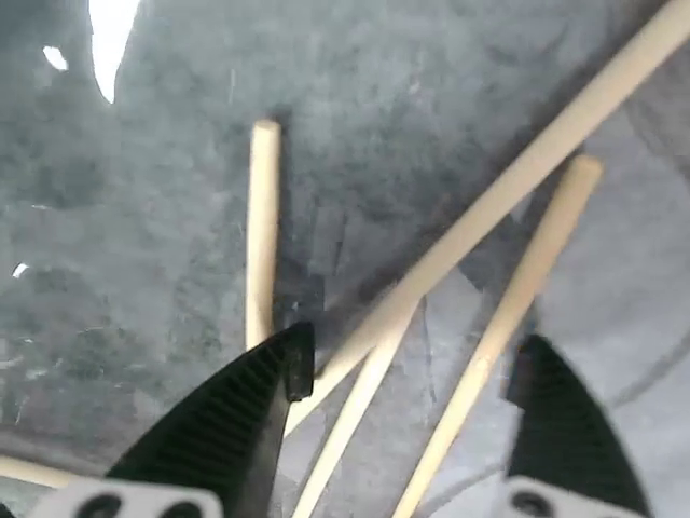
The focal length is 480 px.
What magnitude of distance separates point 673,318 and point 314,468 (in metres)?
0.12

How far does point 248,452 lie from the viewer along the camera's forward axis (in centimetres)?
8.7

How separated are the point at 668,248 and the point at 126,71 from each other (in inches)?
4.59

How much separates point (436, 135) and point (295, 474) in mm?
130

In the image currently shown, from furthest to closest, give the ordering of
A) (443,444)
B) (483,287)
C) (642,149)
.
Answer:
(443,444) > (483,287) > (642,149)

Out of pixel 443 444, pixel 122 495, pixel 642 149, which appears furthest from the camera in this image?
pixel 443 444

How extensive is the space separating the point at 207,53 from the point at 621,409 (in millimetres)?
147

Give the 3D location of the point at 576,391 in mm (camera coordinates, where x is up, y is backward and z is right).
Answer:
(-26, -98, 44)

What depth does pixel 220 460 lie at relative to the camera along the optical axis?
8.4 cm

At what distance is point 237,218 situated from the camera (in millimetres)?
102

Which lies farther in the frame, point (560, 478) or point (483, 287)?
point (483, 287)

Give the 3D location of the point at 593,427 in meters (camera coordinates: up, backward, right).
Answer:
(-0.030, -0.088, 0.043)

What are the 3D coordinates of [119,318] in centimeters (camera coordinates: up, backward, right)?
(-1.4, -11.8, -5.7)

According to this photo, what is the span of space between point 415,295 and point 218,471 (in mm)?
58

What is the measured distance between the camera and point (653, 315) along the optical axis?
123 mm

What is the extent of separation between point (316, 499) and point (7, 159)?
0.482 feet

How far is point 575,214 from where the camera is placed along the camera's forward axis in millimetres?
104

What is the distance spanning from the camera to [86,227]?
101 mm

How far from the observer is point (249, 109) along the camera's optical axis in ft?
0.29

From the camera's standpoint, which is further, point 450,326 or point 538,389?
point 450,326

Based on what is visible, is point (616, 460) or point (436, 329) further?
point (436, 329)

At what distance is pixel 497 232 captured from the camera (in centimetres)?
10.7

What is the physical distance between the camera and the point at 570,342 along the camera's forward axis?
0.13 meters
